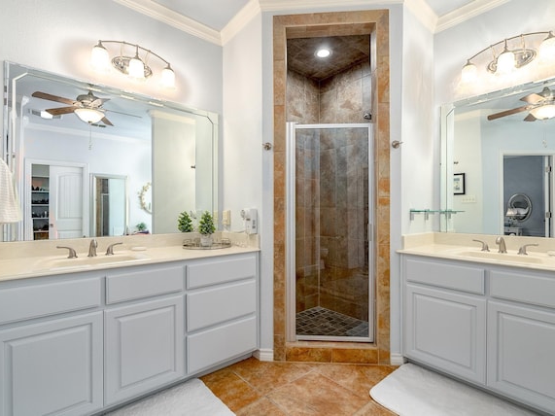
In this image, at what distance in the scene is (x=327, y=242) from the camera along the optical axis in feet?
9.26

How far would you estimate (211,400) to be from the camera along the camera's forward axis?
5.65ft

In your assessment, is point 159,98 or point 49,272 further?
point 159,98

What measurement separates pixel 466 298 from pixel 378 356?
77cm

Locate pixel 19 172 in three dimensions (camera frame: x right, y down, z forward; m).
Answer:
(-1.60, -0.22, 1.75)

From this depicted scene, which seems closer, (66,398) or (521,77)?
(66,398)

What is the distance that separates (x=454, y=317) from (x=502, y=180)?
1.14 metres

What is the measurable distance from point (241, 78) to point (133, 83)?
865 millimetres

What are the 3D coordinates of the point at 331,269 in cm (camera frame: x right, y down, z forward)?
(54, 62, 283)

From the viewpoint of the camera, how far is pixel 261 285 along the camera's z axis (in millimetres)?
2235

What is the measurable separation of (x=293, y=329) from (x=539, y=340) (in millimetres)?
1527

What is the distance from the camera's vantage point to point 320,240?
2.80m

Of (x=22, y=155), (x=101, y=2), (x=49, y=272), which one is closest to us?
(x=49, y=272)

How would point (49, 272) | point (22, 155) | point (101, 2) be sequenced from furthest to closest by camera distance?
1. point (101, 2)
2. point (22, 155)
3. point (49, 272)

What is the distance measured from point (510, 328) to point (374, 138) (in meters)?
1.49

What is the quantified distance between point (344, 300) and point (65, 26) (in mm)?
3071

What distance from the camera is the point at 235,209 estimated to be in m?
2.50

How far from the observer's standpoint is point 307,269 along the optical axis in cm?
267

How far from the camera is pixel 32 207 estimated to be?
1.79 metres

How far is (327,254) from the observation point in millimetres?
2829

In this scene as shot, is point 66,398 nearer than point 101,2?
Yes

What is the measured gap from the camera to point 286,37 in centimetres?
231

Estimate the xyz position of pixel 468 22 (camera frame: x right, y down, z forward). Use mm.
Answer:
(1586, -1535, 2360)
